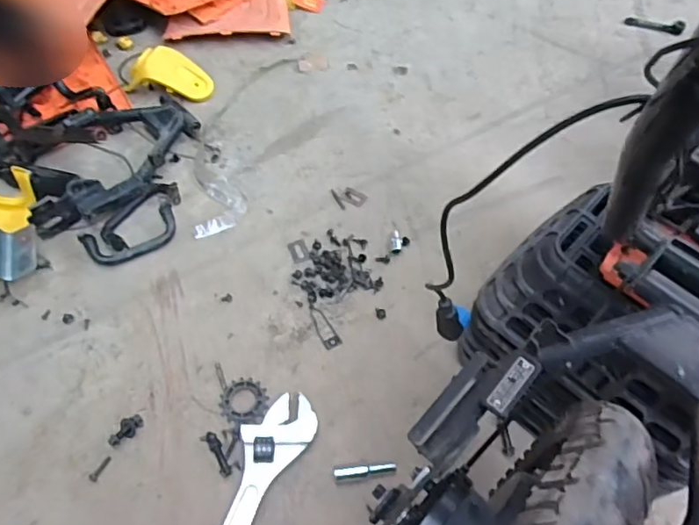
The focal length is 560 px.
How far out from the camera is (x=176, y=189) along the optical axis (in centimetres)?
95.0

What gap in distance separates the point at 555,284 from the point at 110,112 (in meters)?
0.850

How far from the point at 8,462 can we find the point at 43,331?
0.191m

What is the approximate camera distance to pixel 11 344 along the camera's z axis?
2.650ft

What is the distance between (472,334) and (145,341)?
46.9 cm

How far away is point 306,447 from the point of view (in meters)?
0.723

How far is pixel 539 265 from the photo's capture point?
637 millimetres

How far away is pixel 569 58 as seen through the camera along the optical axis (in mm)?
1205

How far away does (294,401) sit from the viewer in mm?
748

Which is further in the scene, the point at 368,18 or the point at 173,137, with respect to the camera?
the point at 368,18

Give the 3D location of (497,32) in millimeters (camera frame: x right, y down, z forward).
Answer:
(335, -520, 1261)

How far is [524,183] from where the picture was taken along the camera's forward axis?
97.7 cm

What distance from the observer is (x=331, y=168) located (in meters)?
1.020

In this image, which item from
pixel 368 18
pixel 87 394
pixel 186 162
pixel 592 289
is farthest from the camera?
pixel 368 18

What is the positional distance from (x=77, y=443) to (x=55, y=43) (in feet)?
2.662

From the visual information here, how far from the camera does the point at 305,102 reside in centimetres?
111.6

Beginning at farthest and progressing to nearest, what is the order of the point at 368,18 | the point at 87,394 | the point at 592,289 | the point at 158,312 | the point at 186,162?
the point at 368,18
the point at 186,162
the point at 158,312
the point at 87,394
the point at 592,289

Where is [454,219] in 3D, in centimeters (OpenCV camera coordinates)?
(18.1, -7.4, 96.4)

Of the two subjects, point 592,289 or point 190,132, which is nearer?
point 592,289

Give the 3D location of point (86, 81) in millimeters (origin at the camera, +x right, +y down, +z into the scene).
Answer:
(-522, -360, 1096)

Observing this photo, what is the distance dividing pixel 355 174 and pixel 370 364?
36.8 centimetres

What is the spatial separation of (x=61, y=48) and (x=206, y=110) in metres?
0.322

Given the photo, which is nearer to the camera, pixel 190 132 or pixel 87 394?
pixel 87 394
